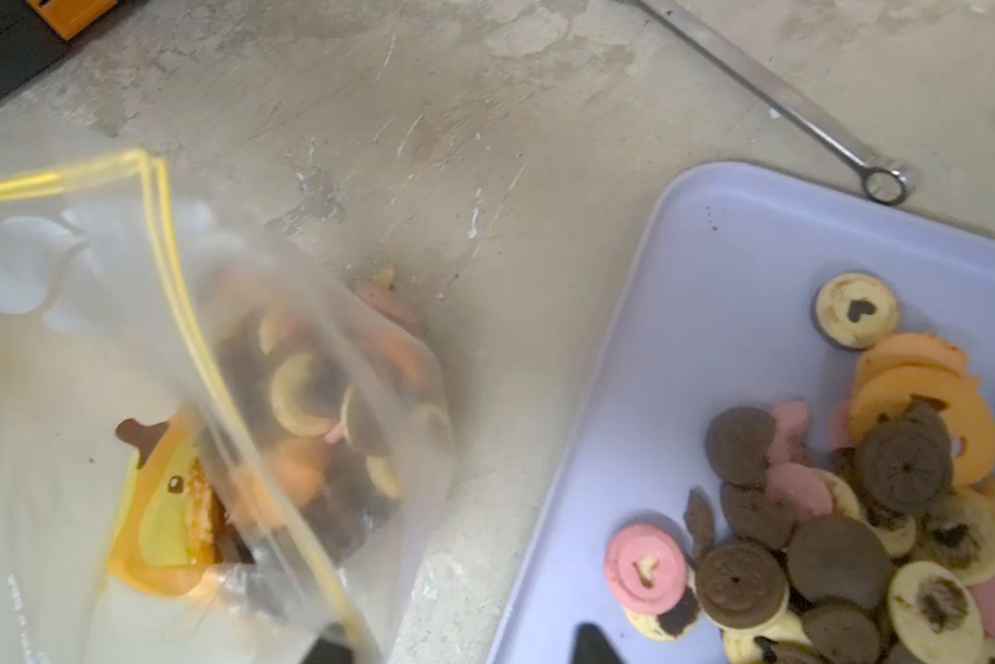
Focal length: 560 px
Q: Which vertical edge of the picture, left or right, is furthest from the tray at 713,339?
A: left
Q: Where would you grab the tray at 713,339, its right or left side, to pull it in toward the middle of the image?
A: left
